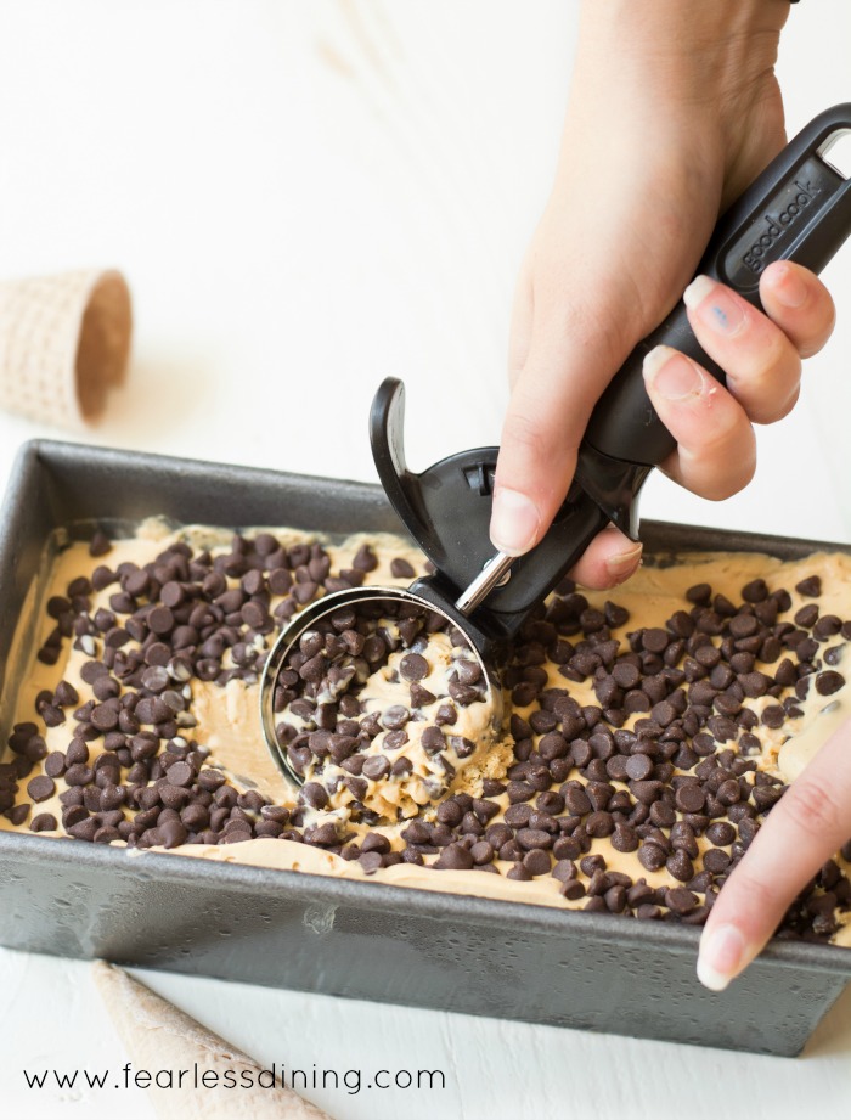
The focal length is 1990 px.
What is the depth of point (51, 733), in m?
0.497
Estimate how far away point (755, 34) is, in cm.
48.3
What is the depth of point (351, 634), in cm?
49.3
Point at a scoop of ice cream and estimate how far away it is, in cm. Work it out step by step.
Location: (382, 709)
Edge pixels: (333, 809), (428, 609)
Size in pixels = sqrt((428 - 333)^2 + (809 - 609)^2) = 221 px
Real size: about 5.4 cm
Depth = focal length * real size / size in pixels = 1990 * 5.4 / 221 = 48.6 cm
